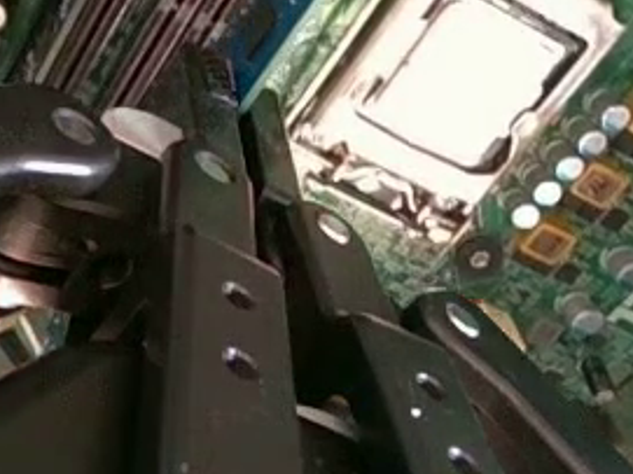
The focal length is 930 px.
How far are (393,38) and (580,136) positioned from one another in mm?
54

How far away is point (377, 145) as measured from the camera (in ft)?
0.686

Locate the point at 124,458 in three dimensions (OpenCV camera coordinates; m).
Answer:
(-0.017, 0.019, 0.080)

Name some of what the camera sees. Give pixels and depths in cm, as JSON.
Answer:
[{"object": "processor socket", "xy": [451, 78], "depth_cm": 20.2}]

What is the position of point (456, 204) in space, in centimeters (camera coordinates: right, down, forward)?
(3.2, -0.8, 22.5)

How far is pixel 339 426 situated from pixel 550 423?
2.9 cm

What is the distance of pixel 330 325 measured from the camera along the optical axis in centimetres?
11.1

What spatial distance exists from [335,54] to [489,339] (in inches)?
3.37

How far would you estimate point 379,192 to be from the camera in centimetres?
21.9

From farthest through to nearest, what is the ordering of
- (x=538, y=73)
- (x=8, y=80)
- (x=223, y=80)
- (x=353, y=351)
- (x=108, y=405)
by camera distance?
(x=538, y=73) → (x=8, y=80) → (x=223, y=80) → (x=353, y=351) → (x=108, y=405)

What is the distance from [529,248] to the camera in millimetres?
231

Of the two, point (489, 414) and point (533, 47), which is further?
point (533, 47)

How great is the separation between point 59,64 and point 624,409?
18.4 centimetres

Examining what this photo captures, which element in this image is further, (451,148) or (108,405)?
(451,148)

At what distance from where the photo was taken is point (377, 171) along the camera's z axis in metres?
0.215

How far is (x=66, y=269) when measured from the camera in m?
0.114

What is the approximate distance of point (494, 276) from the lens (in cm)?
24.4

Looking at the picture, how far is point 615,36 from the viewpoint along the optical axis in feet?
0.665
